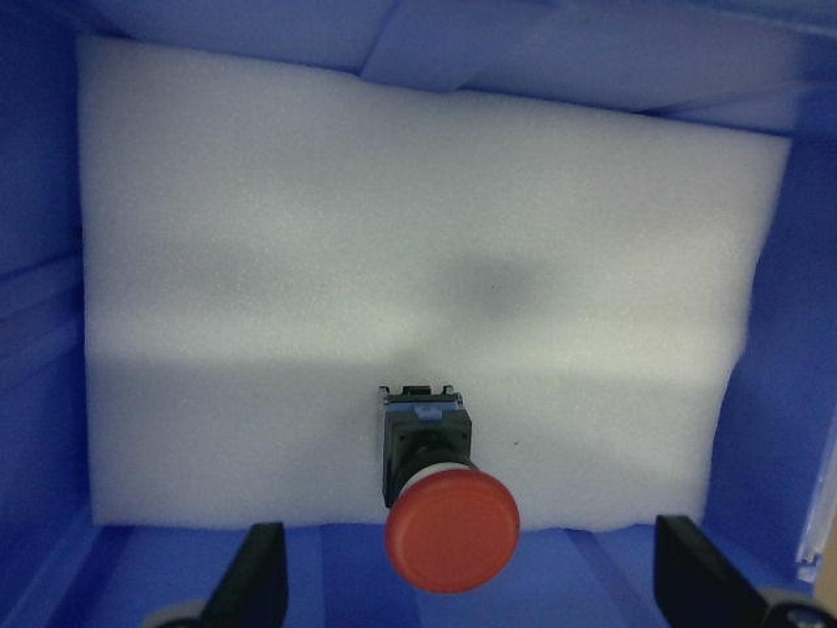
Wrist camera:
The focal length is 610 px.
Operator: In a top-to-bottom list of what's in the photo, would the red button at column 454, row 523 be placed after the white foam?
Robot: Yes.
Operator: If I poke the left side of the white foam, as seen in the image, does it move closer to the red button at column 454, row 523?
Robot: Yes.
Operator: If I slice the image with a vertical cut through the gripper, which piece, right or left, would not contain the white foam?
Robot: Right.
